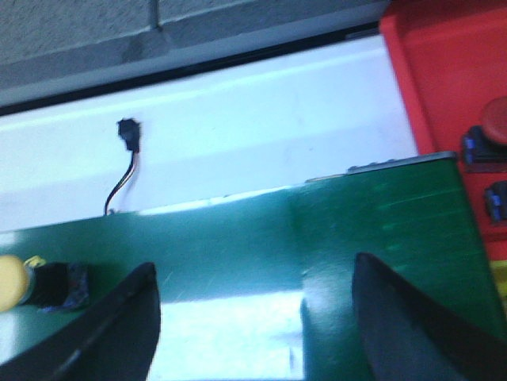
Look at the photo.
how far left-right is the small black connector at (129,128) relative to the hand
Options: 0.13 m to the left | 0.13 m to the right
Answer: 0.13 m to the left
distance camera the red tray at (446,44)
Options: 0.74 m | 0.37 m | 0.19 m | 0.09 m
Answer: 0.37 m
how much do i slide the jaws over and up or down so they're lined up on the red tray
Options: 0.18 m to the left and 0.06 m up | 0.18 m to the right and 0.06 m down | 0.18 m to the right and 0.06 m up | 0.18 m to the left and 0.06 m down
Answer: 0.18 m to the right and 0.06 m up
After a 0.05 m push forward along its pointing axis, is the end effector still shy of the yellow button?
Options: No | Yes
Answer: Yes
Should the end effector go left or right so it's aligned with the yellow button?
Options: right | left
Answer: left
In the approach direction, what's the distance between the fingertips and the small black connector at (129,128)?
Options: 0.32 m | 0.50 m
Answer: 0.32 m
